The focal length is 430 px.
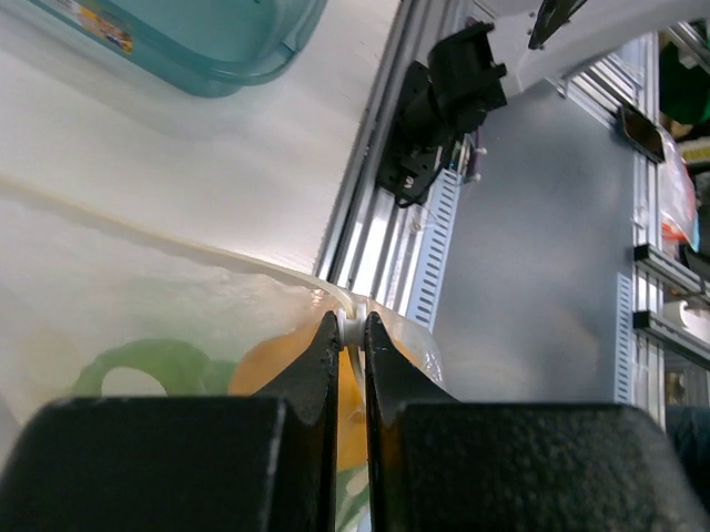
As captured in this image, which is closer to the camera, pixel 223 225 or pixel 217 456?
pixel 217 456

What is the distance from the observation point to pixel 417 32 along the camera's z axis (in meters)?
0.61

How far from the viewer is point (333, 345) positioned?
11.2cm

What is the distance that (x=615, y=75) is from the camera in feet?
2.82

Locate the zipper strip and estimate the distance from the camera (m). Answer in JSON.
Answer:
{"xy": [353, 329], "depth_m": 0.129}

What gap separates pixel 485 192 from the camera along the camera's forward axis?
1.953 feet

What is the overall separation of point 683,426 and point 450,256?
0.80 metres

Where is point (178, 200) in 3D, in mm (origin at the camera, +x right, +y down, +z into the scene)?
(-167, -64, 398)

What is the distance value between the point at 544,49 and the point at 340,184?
0.24 meters

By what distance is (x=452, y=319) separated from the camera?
0.52m

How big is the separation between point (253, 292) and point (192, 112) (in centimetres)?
18.8

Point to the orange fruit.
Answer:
(279, 360)

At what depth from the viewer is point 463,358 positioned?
511mm

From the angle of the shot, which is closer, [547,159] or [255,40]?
[255,40]

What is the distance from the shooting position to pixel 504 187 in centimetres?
61.7

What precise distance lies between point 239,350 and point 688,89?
1.39 metres

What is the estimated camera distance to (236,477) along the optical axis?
3.1cm

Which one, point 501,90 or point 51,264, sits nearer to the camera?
point 51,264

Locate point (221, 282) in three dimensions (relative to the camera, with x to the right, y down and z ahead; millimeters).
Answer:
(-127, 12, 400)
